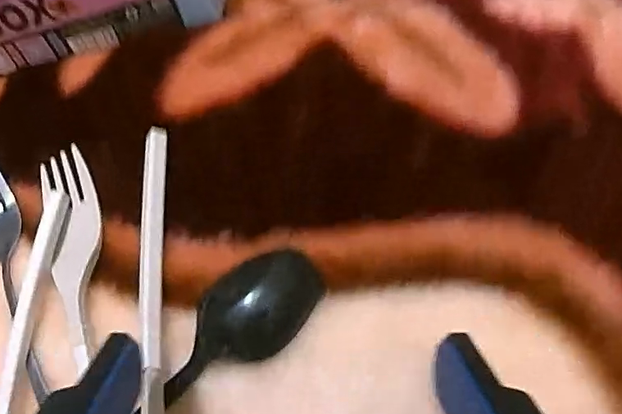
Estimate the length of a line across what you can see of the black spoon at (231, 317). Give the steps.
Physical size ≈ 2.6 cm
Edge pixels: (214, 282), (253, 361)
Apparent size = √((253 - 214)² + (361 - 282)²) = 88 px
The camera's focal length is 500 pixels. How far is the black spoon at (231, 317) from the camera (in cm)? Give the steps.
Depth = focal length · physical size / apparent size = 500 · 2.6 / 88 = 14.8 cm
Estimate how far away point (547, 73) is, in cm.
16.2
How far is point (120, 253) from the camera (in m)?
0.164
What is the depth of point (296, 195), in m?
0.160
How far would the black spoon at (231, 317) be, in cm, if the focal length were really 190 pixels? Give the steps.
Depth = focal length · physical size / apparent size = 190 · 2.6 / 88 = 5.6 cm
